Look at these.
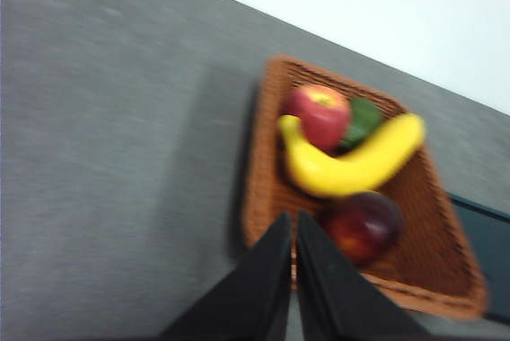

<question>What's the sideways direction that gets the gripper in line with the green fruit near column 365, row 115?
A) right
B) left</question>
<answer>A)</answer>
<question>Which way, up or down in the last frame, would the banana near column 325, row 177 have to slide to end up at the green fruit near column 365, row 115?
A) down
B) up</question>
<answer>B)</answer>
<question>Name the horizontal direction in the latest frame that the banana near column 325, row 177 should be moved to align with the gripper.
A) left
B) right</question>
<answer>A)</answer>
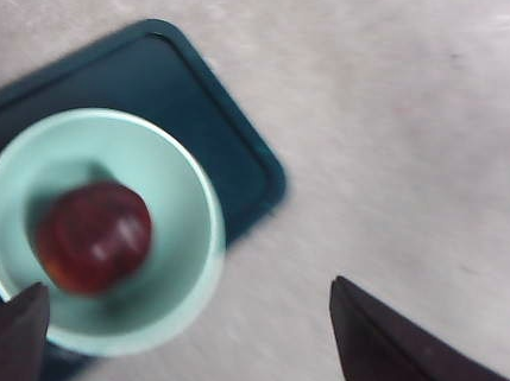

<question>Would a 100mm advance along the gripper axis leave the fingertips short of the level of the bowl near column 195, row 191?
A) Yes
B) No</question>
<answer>A)</answer>
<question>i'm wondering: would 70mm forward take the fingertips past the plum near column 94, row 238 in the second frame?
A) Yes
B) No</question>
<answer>B)</answer>
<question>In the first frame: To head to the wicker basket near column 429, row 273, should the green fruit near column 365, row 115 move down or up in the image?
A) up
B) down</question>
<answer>B)</answer>
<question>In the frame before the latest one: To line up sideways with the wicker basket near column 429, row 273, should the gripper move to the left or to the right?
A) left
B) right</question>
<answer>B)</answer>
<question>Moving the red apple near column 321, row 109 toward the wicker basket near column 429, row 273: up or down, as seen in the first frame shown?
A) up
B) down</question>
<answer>B)</answer>
